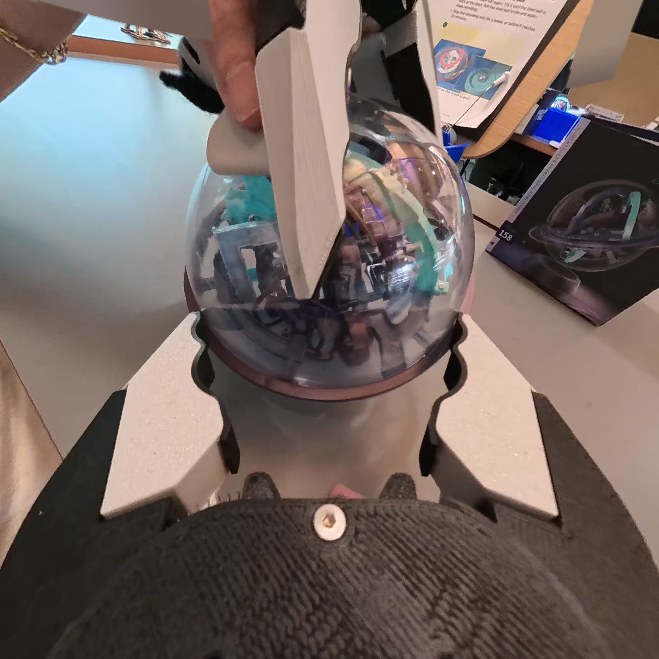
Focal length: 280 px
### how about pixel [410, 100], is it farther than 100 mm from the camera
yes

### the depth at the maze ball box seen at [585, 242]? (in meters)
0.322 m

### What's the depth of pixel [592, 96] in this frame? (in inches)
45.8 in

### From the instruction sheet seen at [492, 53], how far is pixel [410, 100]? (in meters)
0.381 m

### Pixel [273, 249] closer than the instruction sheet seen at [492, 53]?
yes

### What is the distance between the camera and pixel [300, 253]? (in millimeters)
83 mm

